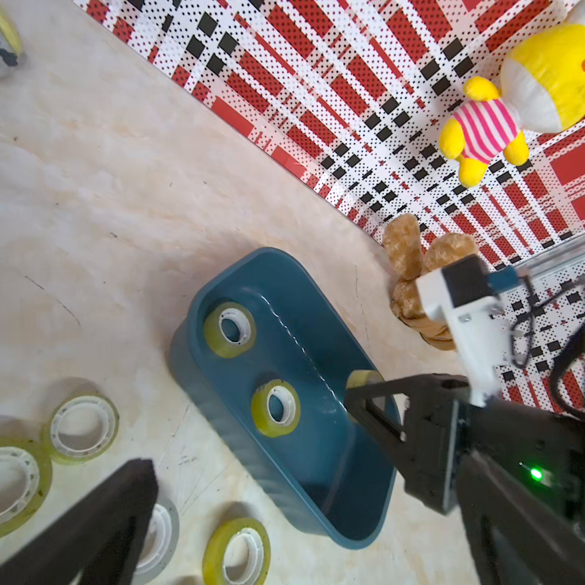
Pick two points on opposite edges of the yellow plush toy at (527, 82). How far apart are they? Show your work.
Real span ≈ 11.0 cm
Opposite edges: (507, 55), (562, 130)
Span in pixels = √((562 − 507)² + (130 − 55)²) = 93 px
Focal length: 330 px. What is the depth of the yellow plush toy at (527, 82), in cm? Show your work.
Depth = focal length × real span / span in pixels = 330 × 11.0 / 93 = 39.0 cm
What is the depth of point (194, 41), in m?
0.45
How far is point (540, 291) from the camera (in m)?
0.75
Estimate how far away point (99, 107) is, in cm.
33.9
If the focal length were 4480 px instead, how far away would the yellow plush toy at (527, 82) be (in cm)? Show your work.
Depth = focal length × real span / span in pixels = 4480 × 11.0 / 93 = 529.9 cm
